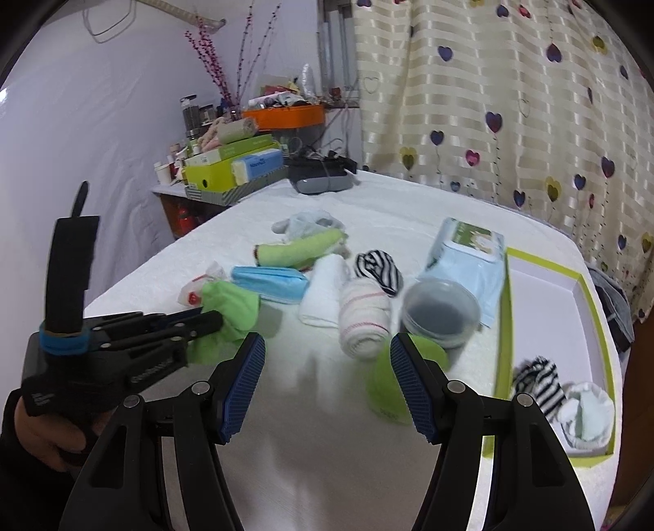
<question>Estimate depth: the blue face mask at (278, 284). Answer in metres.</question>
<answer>approximately 0.269 metres</answer>
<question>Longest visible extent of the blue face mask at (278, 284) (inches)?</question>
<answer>approximately 3.3 inches</answer>
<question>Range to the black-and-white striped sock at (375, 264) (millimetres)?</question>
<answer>approximately 297 millimetres</answer>
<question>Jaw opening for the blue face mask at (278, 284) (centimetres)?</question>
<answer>approximately 3.7 centimetres</answer>
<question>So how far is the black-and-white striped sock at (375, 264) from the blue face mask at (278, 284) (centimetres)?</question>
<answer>approximately 11.7 centimetres</answer>
